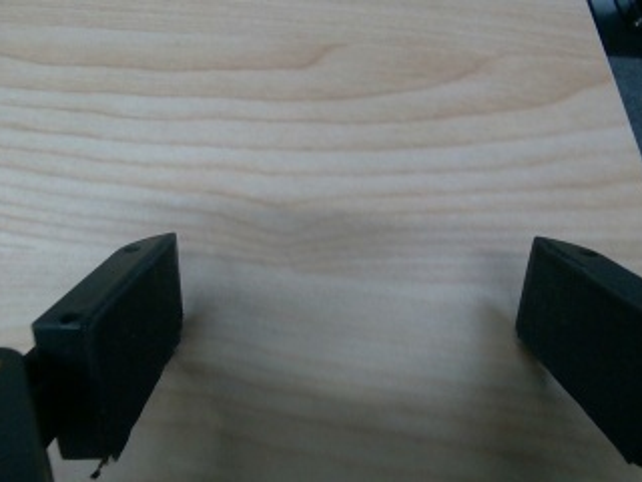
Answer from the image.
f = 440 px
In this image, the depth of the point at (11,233) is roughly 11 centimetres.
In this image, the depth of the point at (330,207) is roughly 12 centimetres.
In this image, the depth of the point at (59,235) is roughly 11 centimetres.
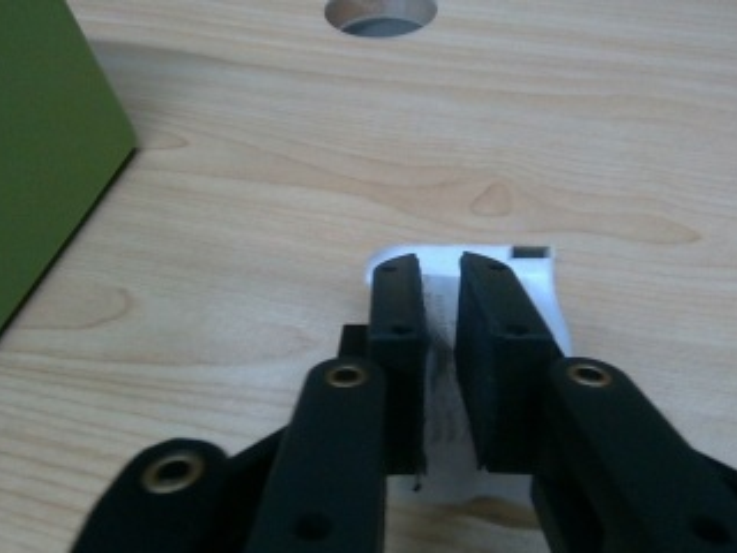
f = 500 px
In this image, the depth of the point at (588,109) is roughly 17 centimetres.
In this image, the depth of the point at (560,415) is roughly 7 centimetres.
In this image, the depth of the point at (233,383) is roughly 12 centimetres.
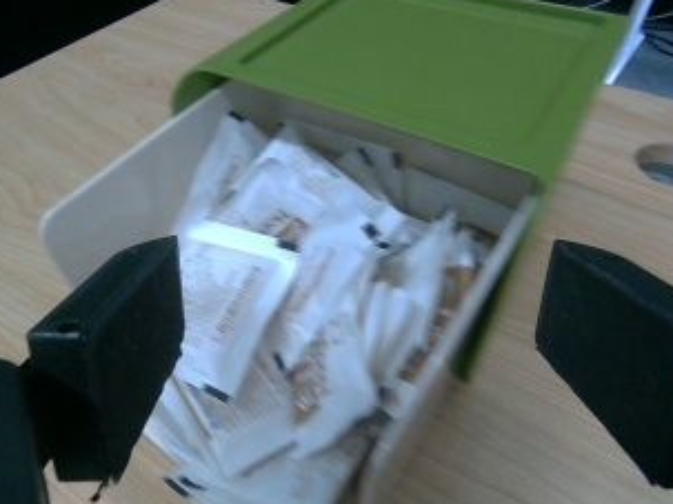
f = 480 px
In this image, the depth of the point at (320,220) is roughly 20 centimetres.
In this image, the depth of the point at (356,436) is roughly 16 centimetres.
In this image, the depth of the point at (616,183) is roughly 33 centimetres.
